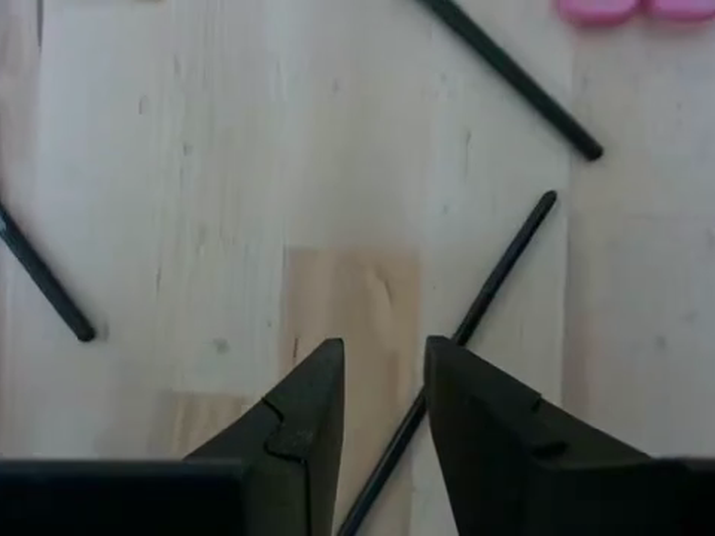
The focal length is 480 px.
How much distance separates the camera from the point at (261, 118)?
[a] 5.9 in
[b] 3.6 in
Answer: a
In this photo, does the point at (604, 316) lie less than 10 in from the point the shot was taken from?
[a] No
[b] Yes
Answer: b
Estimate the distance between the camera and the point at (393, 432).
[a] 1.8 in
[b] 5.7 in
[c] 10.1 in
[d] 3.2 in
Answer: b
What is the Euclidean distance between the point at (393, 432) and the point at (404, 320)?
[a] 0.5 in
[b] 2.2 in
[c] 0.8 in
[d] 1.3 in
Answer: d
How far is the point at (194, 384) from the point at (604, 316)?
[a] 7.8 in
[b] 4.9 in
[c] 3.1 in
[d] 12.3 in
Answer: b
